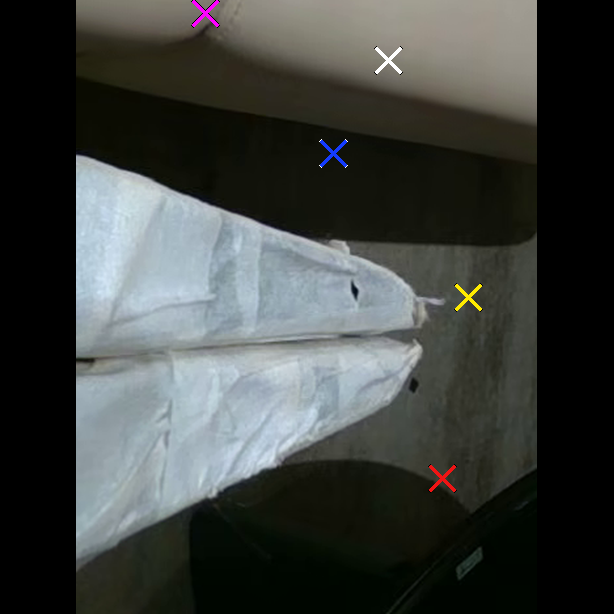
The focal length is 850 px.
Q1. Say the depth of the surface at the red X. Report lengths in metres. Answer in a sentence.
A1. It's about 1.216 m away.

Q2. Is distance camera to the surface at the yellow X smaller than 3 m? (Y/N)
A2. Y

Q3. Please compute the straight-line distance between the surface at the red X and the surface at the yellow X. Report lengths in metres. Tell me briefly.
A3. Just about 0.260 m.

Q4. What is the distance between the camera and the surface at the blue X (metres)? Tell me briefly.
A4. About 0.989 m from the camera.

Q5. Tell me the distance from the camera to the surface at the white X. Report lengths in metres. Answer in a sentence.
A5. It's about 0.446 m away.

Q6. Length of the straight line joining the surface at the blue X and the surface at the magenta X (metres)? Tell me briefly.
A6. 0.618 m

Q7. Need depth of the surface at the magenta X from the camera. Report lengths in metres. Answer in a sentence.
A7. It's 0.378 m away.

